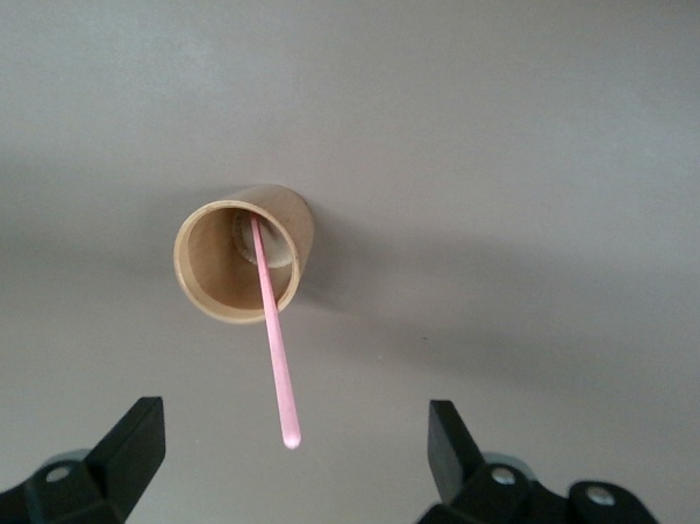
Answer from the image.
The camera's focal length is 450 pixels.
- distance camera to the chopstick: 26.7 centimeters
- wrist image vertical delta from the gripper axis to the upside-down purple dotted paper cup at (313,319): no upside-down purple dotted paper cup visible
